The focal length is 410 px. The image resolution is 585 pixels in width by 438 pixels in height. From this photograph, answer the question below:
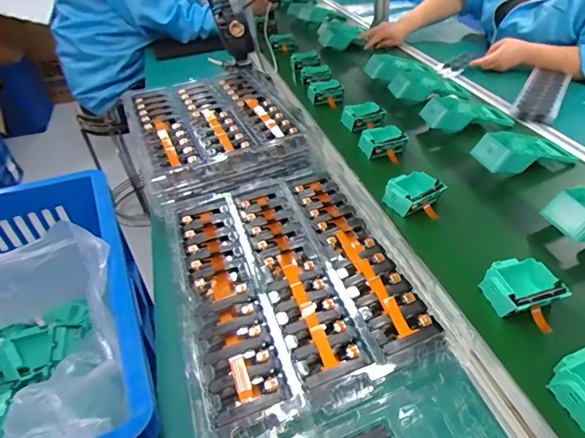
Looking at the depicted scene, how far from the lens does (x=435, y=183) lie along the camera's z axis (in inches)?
24.36

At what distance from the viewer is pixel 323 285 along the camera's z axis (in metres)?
0.474

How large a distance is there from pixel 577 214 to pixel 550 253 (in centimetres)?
6.7

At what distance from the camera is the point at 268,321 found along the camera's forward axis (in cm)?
44.5

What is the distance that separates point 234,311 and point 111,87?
1.275 metres

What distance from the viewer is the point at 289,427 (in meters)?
0.368

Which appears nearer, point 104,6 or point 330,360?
point 330,360

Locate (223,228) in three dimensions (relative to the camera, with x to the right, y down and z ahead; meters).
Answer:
(-0.090, 0.015, 0.590)

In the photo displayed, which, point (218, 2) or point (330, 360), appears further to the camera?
point (218, 2)

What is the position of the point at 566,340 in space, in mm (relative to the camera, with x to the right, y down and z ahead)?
(313, 140, 421)

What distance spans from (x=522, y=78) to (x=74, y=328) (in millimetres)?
1149

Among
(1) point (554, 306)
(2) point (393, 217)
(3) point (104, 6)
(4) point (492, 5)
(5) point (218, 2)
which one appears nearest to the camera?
(1) point (554, 306)

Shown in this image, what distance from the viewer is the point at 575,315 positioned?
45.0 centimetres

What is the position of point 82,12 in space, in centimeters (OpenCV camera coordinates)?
(-63.3, -63.7, 142.5)

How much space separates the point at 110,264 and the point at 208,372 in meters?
0.195

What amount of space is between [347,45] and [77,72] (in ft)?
2.986

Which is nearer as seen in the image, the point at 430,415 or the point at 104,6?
the point at 430,415

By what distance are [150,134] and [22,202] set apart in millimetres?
212

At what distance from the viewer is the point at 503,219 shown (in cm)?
61.0

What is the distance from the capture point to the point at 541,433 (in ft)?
1.140

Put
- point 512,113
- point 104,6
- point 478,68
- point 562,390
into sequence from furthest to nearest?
1. point 104,6
2. point 478,68
3. point 512,113
4. point 562,390

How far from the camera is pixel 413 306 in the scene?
1.406 feet

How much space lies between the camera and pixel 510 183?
2.250 feet
